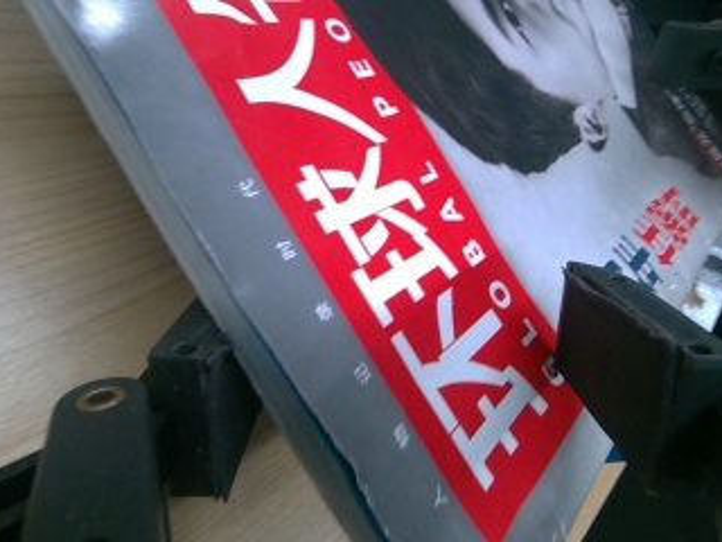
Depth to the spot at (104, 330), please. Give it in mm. 113 mm
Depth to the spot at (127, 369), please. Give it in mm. 113 mm
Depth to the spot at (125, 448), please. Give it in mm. 55 mm
